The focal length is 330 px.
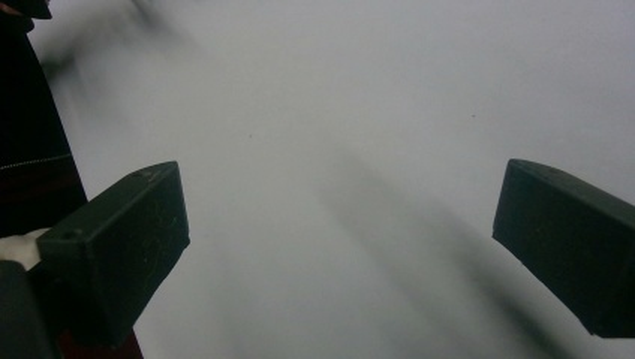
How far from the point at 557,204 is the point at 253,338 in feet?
0.400

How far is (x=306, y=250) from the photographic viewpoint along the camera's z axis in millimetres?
147

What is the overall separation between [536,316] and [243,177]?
0.142m

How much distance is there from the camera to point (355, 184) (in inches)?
5.96

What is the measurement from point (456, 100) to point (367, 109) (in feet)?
0.137

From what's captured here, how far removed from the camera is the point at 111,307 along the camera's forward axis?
63 millimetres

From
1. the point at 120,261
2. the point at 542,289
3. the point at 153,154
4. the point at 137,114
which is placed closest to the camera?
the point at 120,261

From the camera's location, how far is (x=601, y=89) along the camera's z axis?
0.422ft

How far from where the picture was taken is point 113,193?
0.074 metres

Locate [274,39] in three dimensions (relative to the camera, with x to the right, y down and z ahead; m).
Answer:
(-0.029, -0.095, 0.221)

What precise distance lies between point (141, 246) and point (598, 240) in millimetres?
92

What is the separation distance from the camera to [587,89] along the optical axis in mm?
131

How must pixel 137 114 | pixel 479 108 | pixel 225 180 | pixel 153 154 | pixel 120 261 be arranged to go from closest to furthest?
1. pixel 120 261
2. pixel 479 108
3. pixel 225 180
4. pixel 153 154
5. pixel 137 114

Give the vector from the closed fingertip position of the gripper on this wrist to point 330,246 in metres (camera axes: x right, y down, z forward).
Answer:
(-0.003, 0.023, 0.031)

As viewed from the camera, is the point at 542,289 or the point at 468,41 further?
the point at 468,41

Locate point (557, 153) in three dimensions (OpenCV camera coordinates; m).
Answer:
(0.092, -0.010, 0.124)

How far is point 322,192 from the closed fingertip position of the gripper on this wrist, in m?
0.044

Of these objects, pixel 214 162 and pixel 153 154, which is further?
pixel 153 154

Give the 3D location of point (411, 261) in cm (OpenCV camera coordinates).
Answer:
(3.7, 3.2, 12.8)

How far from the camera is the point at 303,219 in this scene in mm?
154

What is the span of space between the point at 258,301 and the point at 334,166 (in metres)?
0.071

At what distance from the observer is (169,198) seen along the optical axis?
81 millimetres

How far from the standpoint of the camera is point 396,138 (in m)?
0.154

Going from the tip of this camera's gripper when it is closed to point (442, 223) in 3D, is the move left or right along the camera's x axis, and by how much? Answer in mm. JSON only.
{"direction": "right", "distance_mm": 41}

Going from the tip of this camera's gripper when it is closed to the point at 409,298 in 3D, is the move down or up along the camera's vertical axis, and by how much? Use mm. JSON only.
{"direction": "down", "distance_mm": 38}

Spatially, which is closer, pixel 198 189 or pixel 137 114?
pixel 198 189

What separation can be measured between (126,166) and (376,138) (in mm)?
173
